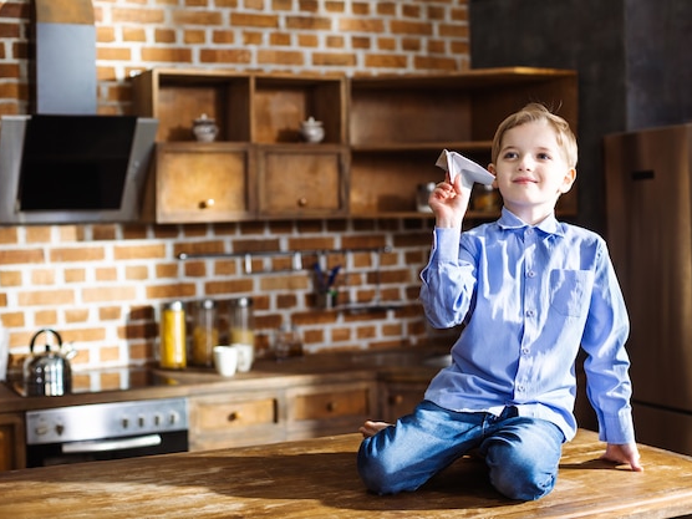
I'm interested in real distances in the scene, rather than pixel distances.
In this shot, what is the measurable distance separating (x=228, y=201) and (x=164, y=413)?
92cm

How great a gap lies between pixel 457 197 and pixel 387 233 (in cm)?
272

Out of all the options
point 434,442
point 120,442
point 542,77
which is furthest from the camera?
point 542,77

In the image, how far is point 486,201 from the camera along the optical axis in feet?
15.9

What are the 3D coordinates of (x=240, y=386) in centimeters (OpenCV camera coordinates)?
(-40, 48, 418)

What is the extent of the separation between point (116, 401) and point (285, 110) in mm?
1553

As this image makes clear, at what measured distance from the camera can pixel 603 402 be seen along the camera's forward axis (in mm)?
2584

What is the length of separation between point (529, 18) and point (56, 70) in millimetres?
2109

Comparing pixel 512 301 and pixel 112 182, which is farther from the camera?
pixel 112 182

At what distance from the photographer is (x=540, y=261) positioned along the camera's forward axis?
2531mm

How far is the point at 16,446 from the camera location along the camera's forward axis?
12.6 feet

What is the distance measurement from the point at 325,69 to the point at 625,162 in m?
1.42

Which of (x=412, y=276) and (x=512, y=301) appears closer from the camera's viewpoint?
(x=512, y=301)

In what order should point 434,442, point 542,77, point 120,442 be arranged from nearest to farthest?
point 434,442
point 120,442
point 542,77

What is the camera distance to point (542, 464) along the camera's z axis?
7.50 feet

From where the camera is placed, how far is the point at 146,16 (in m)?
4.58

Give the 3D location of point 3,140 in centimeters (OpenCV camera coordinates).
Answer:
(-126, -44, 407)

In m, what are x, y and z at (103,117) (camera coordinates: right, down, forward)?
(-0.90, -0.53, 4.13)

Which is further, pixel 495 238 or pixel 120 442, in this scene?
pixel 120 442

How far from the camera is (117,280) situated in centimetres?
455

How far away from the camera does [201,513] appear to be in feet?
7.28

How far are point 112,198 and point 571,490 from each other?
8.33 feet

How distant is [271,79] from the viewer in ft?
14.9
